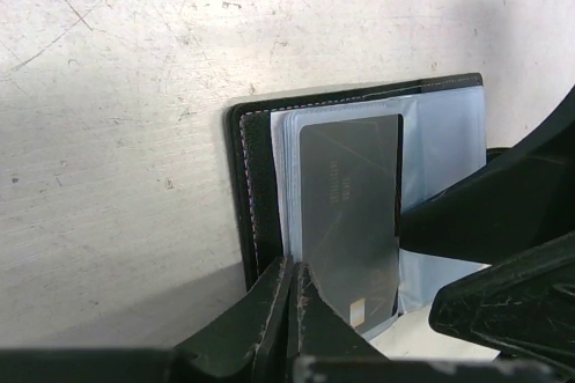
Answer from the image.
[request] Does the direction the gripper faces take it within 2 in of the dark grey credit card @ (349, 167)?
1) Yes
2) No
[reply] 1
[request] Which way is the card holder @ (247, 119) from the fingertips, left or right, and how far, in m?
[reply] Left: 0.014 m
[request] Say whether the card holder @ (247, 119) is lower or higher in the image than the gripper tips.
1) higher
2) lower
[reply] 1
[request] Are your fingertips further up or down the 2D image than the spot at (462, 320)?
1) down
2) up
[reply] 2
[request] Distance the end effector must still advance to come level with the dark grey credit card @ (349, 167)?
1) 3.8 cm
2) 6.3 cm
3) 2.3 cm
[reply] 1
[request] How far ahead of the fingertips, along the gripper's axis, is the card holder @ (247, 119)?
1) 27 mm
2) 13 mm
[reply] 1
